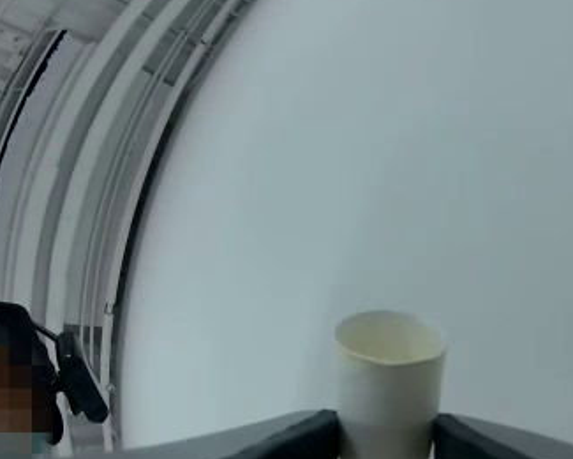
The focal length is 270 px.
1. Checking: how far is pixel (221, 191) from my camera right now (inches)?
27.3 inches
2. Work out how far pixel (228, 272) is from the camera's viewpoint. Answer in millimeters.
542 millimeters
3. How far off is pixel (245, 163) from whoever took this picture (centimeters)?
63.5 centimeters
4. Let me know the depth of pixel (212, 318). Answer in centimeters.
55.1 centimeters
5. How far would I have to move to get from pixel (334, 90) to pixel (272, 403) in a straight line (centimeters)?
52.6 centimeters
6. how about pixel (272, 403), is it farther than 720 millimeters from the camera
nope
